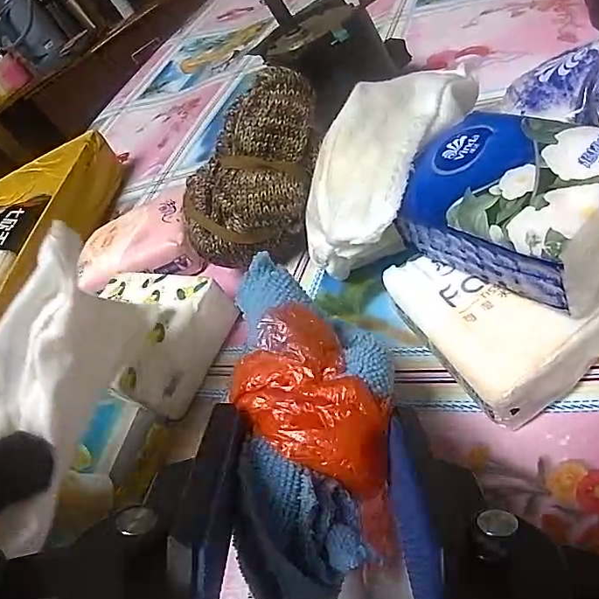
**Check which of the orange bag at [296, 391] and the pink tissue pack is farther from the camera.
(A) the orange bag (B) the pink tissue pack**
(B) the pink tissue pack

